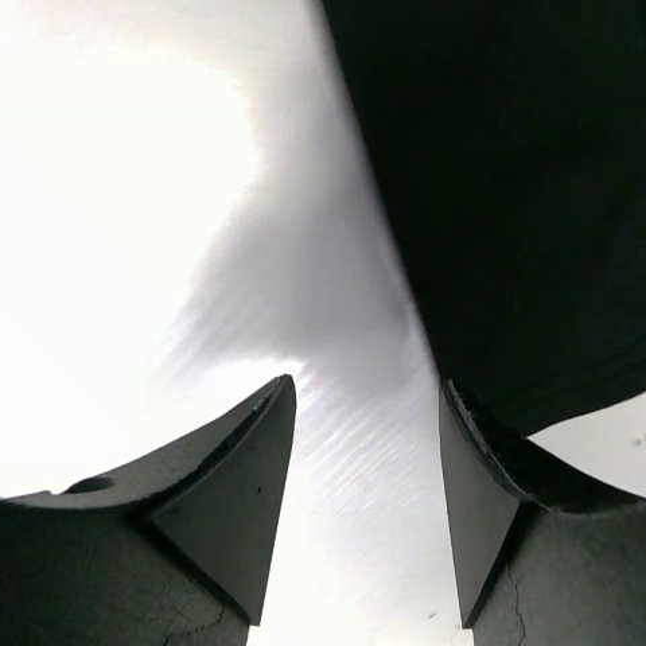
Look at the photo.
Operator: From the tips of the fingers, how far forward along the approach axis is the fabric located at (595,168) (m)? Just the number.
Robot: 0.067
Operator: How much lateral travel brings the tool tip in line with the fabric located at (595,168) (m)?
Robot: right by 0.073
